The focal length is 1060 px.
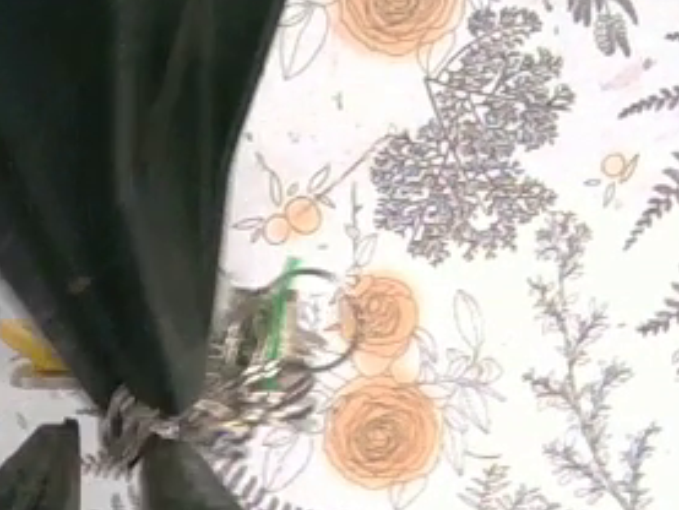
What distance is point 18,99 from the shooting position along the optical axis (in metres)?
0.085

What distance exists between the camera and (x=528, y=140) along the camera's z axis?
0.370 meters

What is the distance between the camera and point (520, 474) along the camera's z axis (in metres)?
0.380

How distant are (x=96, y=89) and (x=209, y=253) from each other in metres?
0.043

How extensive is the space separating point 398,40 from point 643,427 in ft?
0.509

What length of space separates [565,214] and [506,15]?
68 mm

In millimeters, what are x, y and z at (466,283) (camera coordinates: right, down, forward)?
(40, 10, 372)

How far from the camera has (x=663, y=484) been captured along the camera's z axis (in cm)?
38.6

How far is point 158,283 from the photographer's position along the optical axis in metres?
0.109

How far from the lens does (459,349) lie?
37.4 centimetres

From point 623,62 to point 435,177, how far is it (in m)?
0.069

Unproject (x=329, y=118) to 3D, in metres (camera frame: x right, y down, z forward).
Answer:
(-0.005, -0.045, 0.362)

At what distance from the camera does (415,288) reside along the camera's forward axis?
37.0 cm

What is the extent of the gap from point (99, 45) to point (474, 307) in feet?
0.985

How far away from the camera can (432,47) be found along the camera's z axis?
364mm

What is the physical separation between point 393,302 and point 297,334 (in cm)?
3.4

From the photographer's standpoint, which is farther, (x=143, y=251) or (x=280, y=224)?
(x=280, y=224)

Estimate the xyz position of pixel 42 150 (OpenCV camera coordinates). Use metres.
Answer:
(-0.026, -0.009, 0.089)

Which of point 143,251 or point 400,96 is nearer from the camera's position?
point 143,251

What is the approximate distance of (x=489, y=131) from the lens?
0.368m
